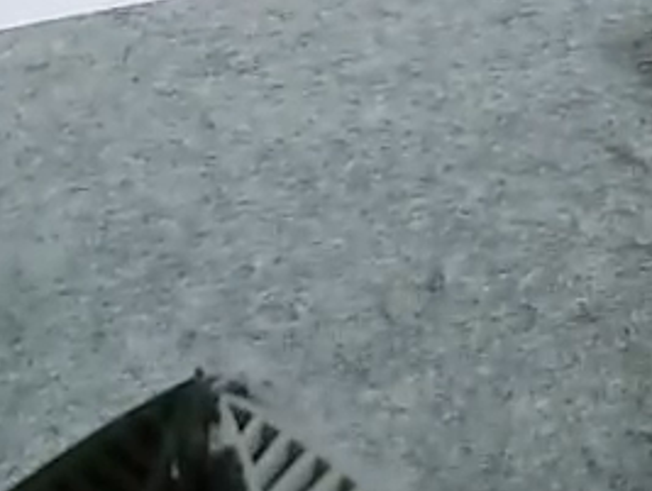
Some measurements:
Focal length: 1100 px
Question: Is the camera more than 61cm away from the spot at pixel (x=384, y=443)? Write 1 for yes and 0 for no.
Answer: 0

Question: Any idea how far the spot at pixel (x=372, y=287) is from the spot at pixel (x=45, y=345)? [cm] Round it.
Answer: 9cm.

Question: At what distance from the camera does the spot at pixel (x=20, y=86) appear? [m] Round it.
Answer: 0.41m.

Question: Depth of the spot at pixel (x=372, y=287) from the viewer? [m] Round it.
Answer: 0.30m.

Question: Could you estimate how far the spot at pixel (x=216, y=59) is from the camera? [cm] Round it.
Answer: 41cm.

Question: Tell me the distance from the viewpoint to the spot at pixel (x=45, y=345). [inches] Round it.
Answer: 12in.

